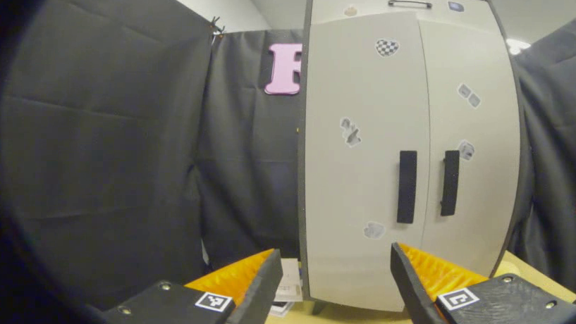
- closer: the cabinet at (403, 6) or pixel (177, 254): the cabinet at (403, 6)
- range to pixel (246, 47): 44.9 inches
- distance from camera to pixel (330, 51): 17.5 inches
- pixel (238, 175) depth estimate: 44.1 inches
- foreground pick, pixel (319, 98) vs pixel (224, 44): pixel (319, 98)
